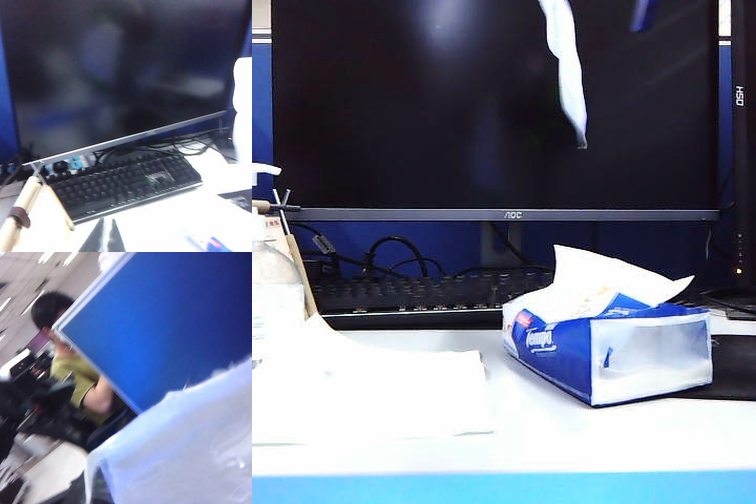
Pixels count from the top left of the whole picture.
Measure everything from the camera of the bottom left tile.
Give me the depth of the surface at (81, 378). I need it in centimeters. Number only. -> 109.5
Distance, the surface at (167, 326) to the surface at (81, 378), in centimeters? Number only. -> 56.8
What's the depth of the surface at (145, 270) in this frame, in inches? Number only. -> 23.3
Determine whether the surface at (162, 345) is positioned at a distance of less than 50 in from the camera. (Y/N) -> Y
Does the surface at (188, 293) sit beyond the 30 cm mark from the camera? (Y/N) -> Y
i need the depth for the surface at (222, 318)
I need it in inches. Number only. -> 25.0
